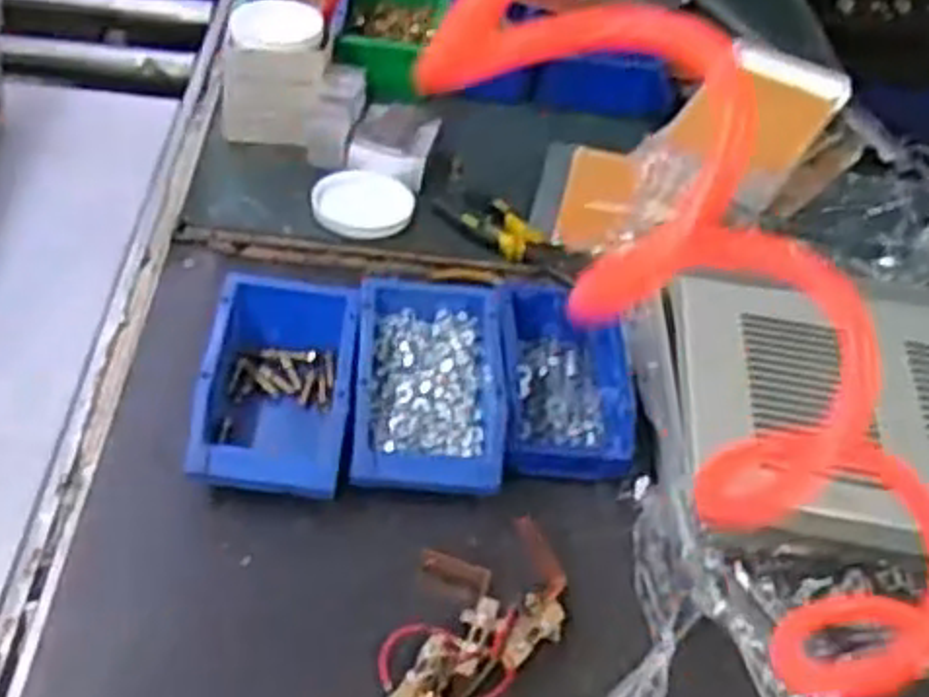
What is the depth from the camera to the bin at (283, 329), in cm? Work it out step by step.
Edge pixels: (289, 279), (259, 492)
Real span across the view ≈ 17.0 cm
Apparent span = √((289 − 259)² + (492 − 279)²) = 215 px
Focal length ≈ 1140 px
Depth = focal length × real span ÷ apparent span = 1140 × 17.0 ÷ 215 = 90.1 cm
